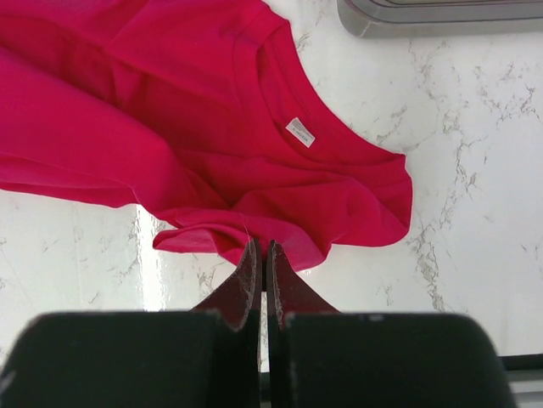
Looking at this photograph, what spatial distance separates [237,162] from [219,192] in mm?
30

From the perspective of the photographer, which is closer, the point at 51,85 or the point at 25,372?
the point at 25,372

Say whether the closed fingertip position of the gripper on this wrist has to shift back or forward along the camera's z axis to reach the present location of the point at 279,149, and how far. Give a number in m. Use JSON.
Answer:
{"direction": "forward", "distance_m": 0.141}

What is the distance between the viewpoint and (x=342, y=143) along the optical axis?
0.293 meters

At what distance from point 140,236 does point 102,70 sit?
0.146 metres

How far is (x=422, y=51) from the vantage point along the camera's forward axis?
0.986 ft

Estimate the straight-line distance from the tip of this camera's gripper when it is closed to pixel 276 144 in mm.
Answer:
159

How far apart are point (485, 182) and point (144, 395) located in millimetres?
354

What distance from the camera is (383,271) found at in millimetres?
309

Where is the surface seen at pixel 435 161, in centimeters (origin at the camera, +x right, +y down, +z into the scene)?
(15.4, -4.0, 30.6)

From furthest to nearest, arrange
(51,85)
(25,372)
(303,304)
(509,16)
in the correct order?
(509,16) → (51,85) → (303,304) → (25,372)

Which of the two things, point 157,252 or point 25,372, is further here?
point 157,252

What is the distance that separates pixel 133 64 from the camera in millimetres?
273

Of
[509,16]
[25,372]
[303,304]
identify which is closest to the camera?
[25,372]

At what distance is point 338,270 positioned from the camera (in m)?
0.307

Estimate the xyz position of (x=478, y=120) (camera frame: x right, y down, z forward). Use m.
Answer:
(0.194, -0.079, 0.306)

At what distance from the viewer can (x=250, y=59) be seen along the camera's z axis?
28.2 cm

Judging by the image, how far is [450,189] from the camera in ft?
1.010

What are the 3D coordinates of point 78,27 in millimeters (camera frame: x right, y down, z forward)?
(-155, -143, 266)

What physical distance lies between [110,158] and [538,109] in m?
0.382

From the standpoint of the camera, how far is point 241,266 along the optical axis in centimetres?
11.3

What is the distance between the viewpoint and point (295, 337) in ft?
0.109

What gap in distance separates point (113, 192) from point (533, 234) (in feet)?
1.284

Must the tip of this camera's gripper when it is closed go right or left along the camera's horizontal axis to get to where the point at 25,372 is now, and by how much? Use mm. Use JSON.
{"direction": "left", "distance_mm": 21}

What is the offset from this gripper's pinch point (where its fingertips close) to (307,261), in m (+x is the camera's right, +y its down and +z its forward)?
(0.034, 0.028, 0.137)

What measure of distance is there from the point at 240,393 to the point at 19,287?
0.329 meters

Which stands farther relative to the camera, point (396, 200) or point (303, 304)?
point (396, 200)
